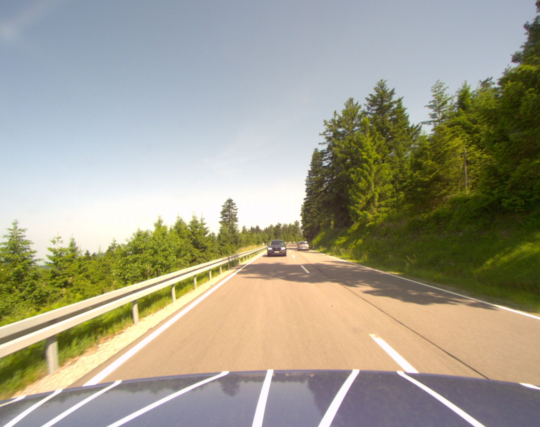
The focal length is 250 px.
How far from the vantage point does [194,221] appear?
43478 mm

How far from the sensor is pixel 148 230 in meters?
27.0

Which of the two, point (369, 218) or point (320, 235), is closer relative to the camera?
point (369, 218)

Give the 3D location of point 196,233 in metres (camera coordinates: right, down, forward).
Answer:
(-12.61, 3.46, 42.86)

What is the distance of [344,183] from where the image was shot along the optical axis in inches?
1531

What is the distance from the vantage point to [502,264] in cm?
904

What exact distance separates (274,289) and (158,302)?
3783 millimetres

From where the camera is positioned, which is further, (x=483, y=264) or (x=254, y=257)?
(x=254, y=257)

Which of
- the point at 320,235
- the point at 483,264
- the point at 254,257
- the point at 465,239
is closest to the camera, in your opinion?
the point at 483,264

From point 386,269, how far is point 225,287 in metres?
9.86

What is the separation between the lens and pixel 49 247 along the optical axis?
29304mm

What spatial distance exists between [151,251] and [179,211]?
15908 millimetres

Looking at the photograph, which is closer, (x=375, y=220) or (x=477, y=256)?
(x=477, y=256)

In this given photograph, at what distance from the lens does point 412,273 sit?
1162 centimetres

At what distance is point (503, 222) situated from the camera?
435 inches

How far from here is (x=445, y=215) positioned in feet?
48.6

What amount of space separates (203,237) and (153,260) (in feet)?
57.7

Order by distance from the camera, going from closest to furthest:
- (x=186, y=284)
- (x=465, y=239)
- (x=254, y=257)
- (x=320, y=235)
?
(x=186, y=284) → (x=465, y=239) → (x=254, y=257) → (x=320, y=235)

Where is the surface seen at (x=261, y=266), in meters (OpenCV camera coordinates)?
(-0.60, 3.54, 16.41)

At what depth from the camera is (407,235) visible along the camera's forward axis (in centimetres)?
1817

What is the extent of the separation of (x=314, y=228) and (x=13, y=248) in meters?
61.9

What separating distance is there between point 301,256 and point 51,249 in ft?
93.4

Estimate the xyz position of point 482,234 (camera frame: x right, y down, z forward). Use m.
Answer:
(9.82, 0.99, 11.66)
